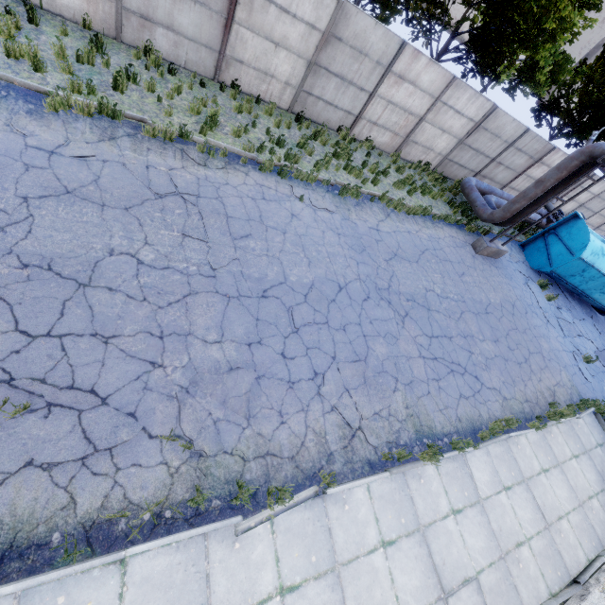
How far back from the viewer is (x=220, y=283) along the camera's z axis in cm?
653

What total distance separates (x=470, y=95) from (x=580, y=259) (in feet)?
30.0

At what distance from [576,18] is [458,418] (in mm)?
21633

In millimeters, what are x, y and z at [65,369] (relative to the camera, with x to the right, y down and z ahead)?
(-3523, 991, 4500)

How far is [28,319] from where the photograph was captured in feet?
15.1

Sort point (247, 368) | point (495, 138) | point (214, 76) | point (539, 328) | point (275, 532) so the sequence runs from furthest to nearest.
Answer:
point (495, 138), point (539, 328), point (214, 76), point (247, 368), point (275, 532)

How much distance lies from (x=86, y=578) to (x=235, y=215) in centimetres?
698

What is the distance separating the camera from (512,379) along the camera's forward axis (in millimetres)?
9891

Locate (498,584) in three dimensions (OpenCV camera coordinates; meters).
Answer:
(3.89, 5.59, 6.00)

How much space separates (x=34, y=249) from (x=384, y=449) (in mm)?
7518

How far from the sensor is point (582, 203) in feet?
72.3

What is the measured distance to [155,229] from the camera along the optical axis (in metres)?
6.45

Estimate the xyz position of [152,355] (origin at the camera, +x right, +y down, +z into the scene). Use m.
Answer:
(-2.55, 0.91, 5.15)

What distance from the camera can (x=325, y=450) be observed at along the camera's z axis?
573cm

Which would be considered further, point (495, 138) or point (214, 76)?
point (495, 138)

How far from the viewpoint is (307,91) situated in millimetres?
11516

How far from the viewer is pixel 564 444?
9.41m

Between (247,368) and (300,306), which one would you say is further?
(300,306)

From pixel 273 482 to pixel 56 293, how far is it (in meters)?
4.74

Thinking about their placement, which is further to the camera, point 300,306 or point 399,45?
point 399,45

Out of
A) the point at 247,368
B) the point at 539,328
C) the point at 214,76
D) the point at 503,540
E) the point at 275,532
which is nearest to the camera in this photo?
the point at 275,532

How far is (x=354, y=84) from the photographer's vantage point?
11656 millimetres

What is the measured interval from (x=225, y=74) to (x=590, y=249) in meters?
17.2
